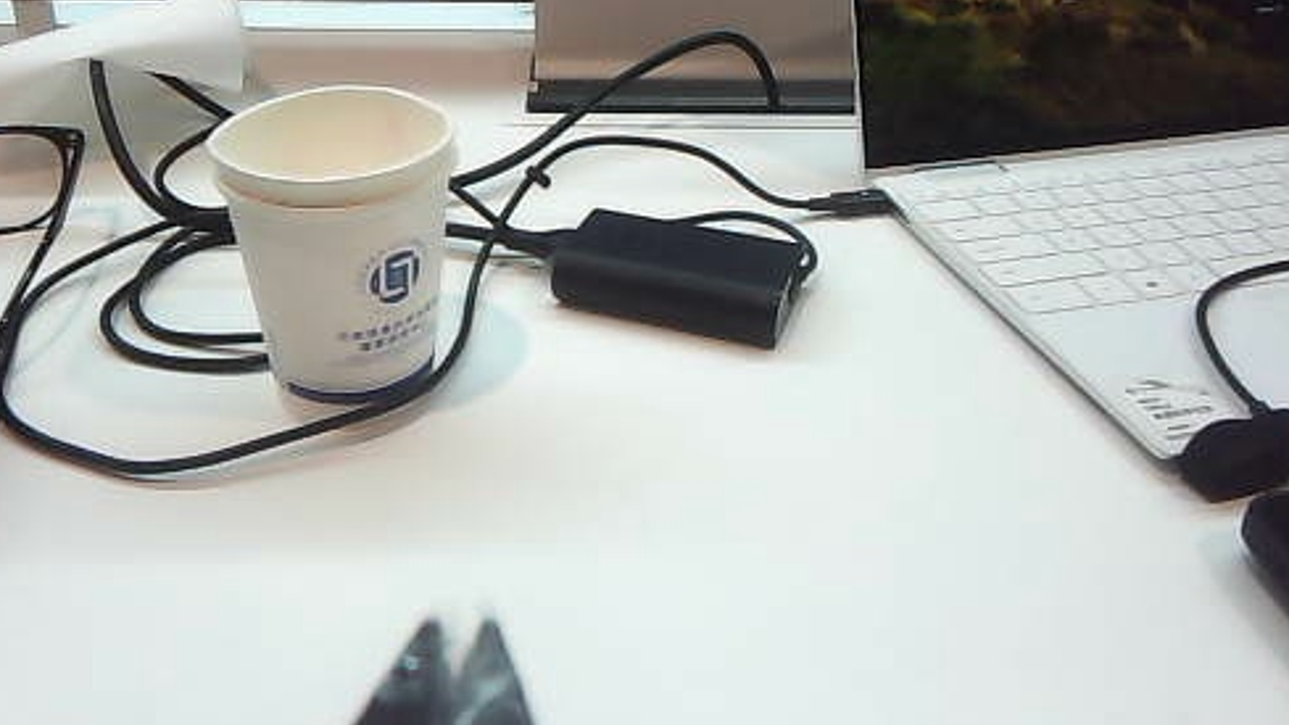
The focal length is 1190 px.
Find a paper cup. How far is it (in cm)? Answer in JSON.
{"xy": [336, 241], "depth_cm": 35.5}
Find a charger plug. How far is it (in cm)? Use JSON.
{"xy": [1245, 452], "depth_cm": 36.0}
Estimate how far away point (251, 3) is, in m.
0.762
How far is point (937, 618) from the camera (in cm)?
32.0
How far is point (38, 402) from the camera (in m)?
0.406
